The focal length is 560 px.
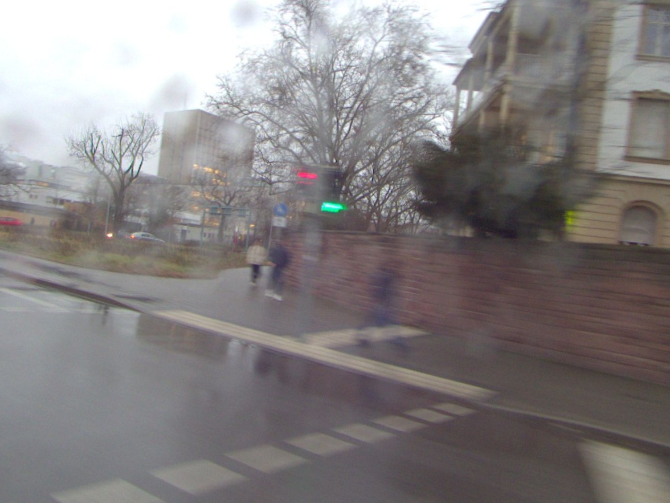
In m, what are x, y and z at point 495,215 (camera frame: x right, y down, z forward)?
(3.33, -0.71, 12.08)

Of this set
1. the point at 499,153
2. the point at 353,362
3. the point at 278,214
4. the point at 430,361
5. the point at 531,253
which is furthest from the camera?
the point at 278,214

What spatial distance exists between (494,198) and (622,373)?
3.95 metres

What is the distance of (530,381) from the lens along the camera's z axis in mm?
9392

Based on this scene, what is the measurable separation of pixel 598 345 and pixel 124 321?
8.98 metres

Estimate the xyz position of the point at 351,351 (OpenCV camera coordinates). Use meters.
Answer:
(0.29, 1.72, 10.12)

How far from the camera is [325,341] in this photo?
10.9m

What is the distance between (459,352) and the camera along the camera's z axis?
37.6ft

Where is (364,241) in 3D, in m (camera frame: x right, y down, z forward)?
(0.85, -0.29, 16.92)

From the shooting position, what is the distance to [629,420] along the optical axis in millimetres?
7418

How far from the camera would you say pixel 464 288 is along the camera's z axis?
13508mm

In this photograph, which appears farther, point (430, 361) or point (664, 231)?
point (664, 231)

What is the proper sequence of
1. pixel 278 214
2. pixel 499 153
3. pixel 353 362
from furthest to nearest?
pixel 278 214, pixel 499 153, pixel 353 362

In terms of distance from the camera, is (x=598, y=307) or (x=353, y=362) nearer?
(x=353, y=362)

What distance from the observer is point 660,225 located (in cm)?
2611

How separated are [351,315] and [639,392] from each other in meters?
7.29

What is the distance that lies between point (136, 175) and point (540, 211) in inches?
1633

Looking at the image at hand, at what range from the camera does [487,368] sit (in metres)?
10.2

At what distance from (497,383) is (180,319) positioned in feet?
20.3

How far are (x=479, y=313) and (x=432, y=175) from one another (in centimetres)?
347

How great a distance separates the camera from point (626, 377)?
1060cm

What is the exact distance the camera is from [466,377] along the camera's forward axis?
9.12 m

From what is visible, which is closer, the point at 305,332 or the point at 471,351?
the point at 305,332
